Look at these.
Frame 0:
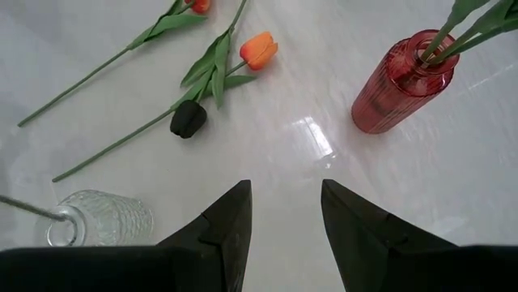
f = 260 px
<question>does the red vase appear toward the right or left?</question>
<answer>Right</answer>
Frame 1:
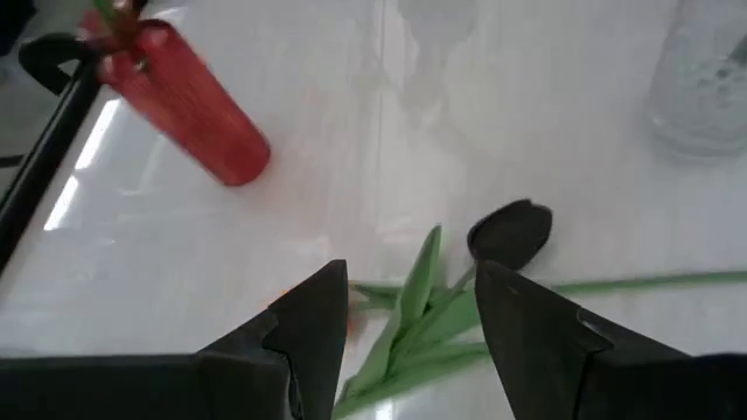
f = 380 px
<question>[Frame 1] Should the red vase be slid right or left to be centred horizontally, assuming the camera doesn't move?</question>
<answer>Right</answer>
